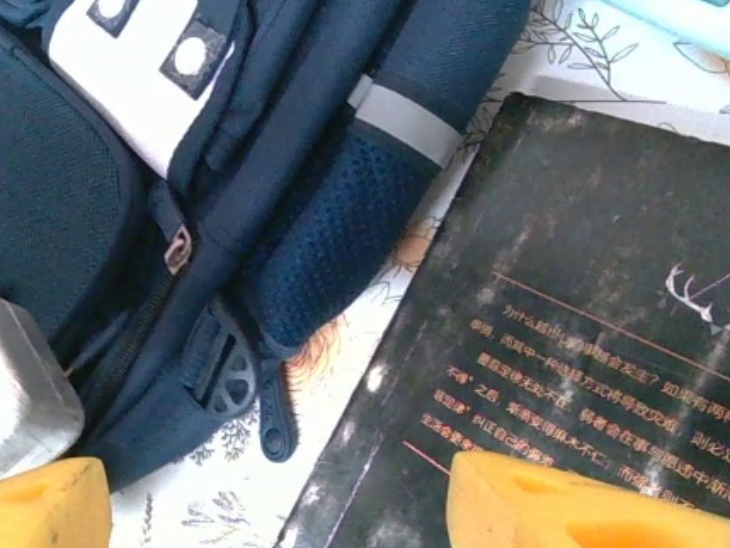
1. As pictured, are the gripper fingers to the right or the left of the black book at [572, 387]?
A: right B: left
B: left
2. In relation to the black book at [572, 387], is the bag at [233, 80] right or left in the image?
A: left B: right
A: left
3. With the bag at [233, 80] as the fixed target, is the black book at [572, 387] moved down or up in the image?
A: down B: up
B: up
